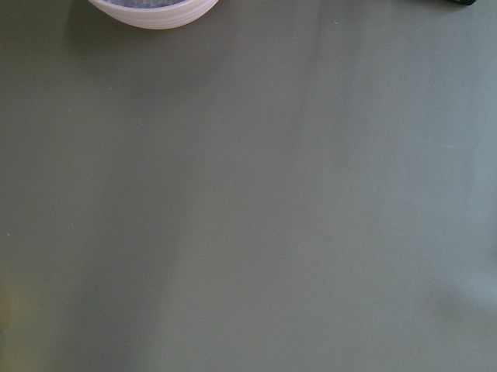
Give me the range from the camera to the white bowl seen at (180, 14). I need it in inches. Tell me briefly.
About 14.7 inches.
